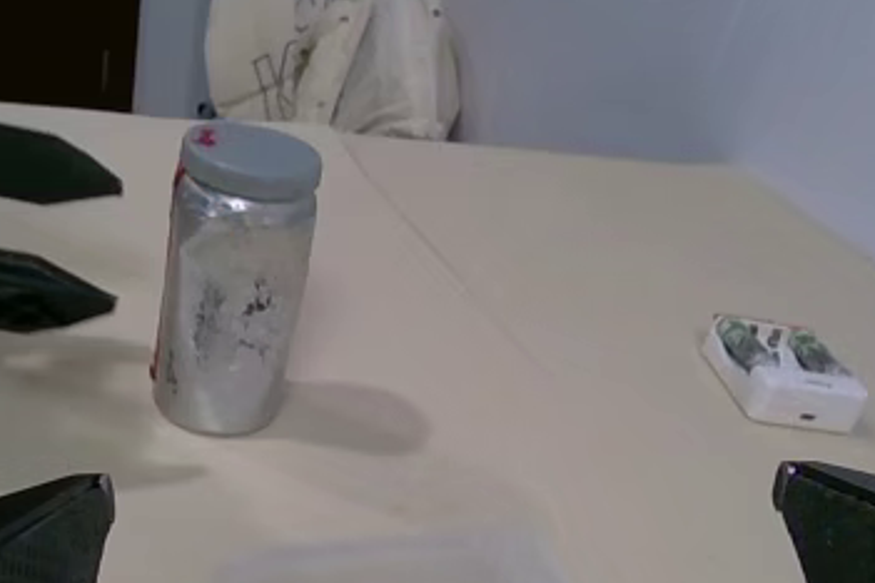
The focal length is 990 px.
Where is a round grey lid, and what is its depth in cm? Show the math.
Pixel: (248, 160)
Edges: (182, 148), (319, 175)
Span in the image = sqrt((319 - 182)^2 + (175 - 148)^2) = 140 px
Physical span: about 4.7 cm
Distance from the camera = focal length * physical span / span in the image = 990 * 4.7 / 140 = 33.2 cm
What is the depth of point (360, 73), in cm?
121.4
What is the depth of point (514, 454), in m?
0.423
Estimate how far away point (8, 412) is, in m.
0.376
